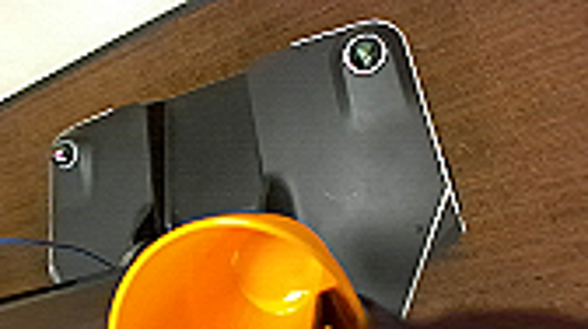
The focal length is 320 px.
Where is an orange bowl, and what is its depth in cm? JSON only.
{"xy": [236, 281], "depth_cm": 17.7}
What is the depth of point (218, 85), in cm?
54.7
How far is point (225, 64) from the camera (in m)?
0.749
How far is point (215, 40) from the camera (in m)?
0.764
